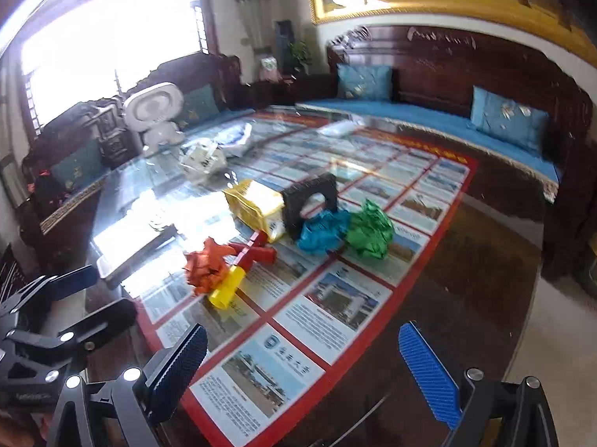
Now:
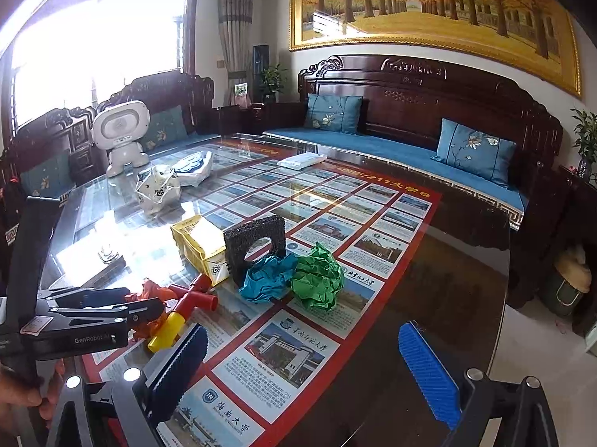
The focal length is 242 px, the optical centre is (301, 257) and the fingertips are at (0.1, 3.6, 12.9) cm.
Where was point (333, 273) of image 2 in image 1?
[384, 226]
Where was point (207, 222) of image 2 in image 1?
[260, 184]
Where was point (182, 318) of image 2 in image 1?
[243, 271]
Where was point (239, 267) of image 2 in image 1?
[296, 222]
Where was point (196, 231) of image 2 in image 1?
[249, 193]
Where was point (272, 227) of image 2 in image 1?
[325, 185]
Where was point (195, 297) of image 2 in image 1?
[255, 252]
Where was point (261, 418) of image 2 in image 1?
[321, 359]
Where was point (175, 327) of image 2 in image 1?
[236, 280]
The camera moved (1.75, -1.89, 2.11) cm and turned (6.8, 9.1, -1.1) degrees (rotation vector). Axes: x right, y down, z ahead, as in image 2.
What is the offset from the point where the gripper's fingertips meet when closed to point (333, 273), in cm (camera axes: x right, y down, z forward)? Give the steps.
Same point in image 1: (384, 226)
Lens distortion: too large to triangulate
Depth by eye ≈ 25.3 cm
Right of the camera = (x − centre x) × depth ÷ focal length = (333 − 301) × 25.3 ÷ 242 = 3.3 cm
Down from the camera = (y − centre y) × depth ÷ focal length = (273 − 257) × 25.3 ÷ 242 = 1.7 cm
Offset = (right, down, depth) − fingertips = (3.3, 1.7, 25.3) − (0.1, 3.6, 12.9) = (3.2, -1.9, 12.4) cm
Would closing now pinch that exact spot? no
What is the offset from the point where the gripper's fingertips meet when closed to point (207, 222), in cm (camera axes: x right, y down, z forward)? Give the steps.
Same point in image 1: (260, 184)
Lens distortion: too large to triangulate
Depth by eye ≈ 31.3 cm
Right of the camera ≈ -12.9 cm
Down from the camera ≈ -4.8 cm
Offset = (right, down, depth) − fingertips = (-12.9, -4.8, 31.3) − (0.1, 3.6, 12.9) = (-13.0, -8.4, 18.4) cm
Would closing now pinch that exact spot? no
